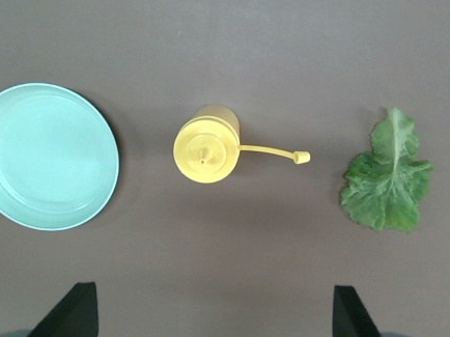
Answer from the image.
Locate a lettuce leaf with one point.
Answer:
(388, 175)
